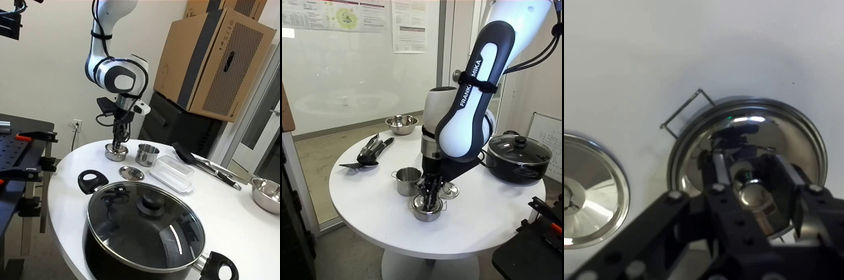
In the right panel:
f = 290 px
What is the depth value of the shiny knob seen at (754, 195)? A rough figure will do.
7 inches

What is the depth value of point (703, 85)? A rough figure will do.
8 inches

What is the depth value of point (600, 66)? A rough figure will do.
8 inches

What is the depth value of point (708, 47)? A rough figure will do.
8 inches

